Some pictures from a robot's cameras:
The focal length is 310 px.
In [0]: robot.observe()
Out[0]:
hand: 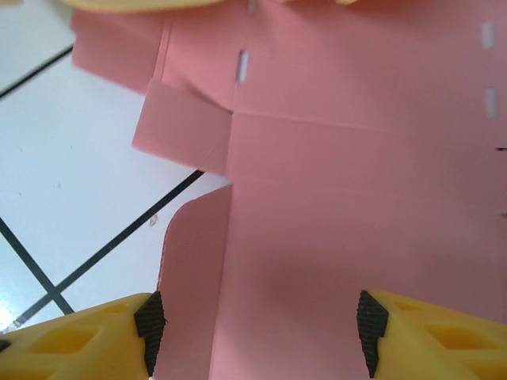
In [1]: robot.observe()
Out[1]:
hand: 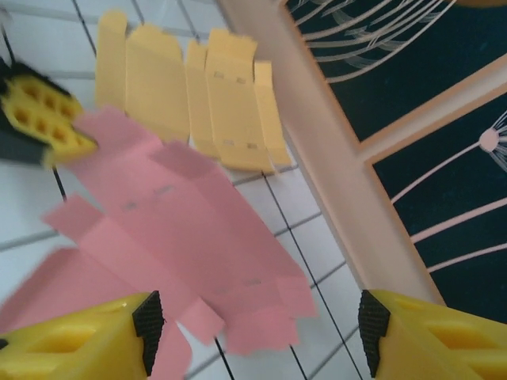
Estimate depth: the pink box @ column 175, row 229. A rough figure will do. 30 cm.
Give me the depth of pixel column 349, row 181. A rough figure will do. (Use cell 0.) 17 cm.
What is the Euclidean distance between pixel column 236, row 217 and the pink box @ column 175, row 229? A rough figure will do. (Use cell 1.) 7 cm.
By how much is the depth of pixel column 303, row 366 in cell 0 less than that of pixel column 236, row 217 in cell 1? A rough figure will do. 12 cm.
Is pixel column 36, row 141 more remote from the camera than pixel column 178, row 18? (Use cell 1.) Nope.
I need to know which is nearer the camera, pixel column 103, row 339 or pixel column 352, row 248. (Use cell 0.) Pixel column 103, row 339.
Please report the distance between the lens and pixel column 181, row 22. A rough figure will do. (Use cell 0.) 18 cm.
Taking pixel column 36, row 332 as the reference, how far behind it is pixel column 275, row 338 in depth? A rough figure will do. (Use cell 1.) 28 cm.
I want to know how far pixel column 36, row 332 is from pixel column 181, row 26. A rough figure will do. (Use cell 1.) 61 cm.
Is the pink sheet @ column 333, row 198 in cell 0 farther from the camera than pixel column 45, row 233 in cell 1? Nope.
